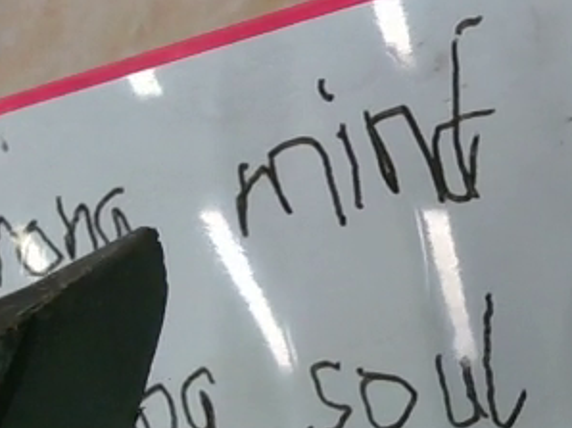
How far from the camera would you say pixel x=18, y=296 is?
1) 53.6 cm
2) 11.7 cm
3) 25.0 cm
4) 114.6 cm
2

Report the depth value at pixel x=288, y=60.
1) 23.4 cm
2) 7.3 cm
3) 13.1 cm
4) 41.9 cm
1

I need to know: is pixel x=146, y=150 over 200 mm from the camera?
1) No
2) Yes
2

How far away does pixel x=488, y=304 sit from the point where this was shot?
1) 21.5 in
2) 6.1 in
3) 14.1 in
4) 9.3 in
4

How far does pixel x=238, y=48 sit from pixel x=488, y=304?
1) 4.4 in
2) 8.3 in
1

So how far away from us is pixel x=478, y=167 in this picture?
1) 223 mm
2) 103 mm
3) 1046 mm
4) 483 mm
1

